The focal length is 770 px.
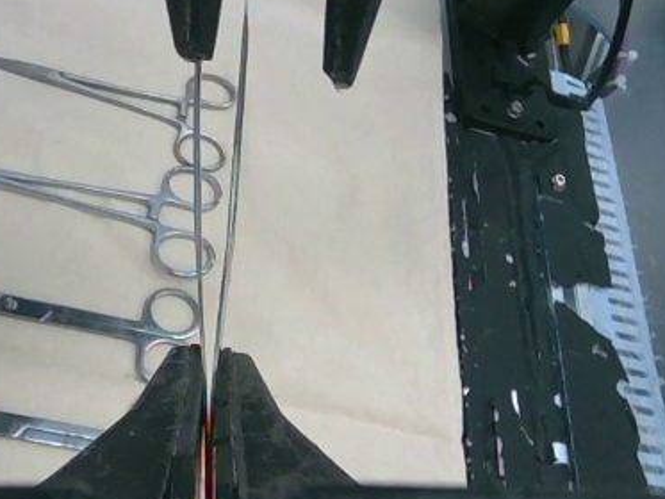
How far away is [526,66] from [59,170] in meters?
0.328

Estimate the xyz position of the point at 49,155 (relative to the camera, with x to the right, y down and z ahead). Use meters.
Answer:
(-0.144, -0.048, 0.376)

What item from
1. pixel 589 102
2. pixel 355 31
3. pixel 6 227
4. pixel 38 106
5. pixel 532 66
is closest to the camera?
pixel 355 31

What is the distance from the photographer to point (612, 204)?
526 mm

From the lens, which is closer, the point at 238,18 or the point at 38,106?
the point at 38,106

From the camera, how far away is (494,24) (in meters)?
0.541

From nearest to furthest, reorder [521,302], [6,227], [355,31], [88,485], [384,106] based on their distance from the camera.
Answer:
[88,485] → [355,31] → [6,227] → [521,302] → [384,106]

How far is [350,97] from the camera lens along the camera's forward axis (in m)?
0.478

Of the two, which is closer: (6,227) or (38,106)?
(6,227)

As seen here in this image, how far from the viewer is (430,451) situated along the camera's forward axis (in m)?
0.383

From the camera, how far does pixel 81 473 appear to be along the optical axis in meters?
0.081

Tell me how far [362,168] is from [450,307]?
0.094 meters

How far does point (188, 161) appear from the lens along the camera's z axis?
408mm

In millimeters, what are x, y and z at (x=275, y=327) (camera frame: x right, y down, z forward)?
(-29, 39, 382)

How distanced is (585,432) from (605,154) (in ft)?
0.680

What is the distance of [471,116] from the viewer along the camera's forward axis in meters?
0.503

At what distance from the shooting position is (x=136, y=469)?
0.084m

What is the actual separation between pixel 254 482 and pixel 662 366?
44.1cm

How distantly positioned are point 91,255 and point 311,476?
0.299 m

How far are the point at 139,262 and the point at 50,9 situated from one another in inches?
6.48

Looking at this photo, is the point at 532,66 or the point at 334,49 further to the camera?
the point at 532,66

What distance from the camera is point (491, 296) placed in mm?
449

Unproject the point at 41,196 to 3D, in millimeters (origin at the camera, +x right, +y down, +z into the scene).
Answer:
(-142, -26, 363)
